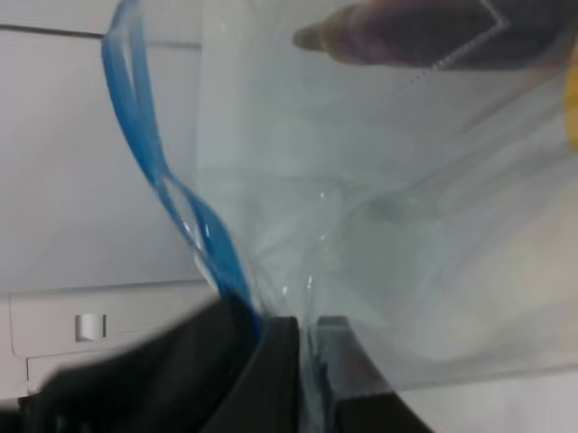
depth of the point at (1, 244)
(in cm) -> 71.1 cm.
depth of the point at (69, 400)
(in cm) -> 8.4 cm.
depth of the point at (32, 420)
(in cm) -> 7.8 cm.
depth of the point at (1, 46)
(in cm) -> 58.5 cm.
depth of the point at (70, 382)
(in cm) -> 8.7 cm.
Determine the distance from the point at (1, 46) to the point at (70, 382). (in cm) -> 60.4 cm.
